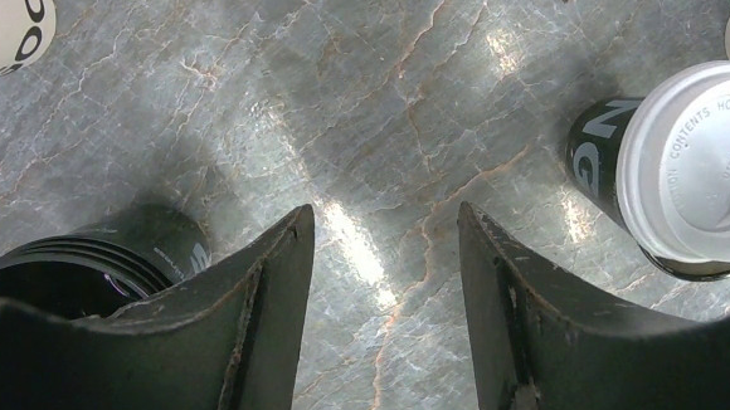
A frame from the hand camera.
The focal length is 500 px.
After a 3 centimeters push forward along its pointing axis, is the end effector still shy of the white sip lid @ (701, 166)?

Yes.

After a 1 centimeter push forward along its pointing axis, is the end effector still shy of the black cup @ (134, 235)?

Yes.

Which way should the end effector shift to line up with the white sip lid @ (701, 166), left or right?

Right.

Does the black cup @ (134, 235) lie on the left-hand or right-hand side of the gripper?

Left.

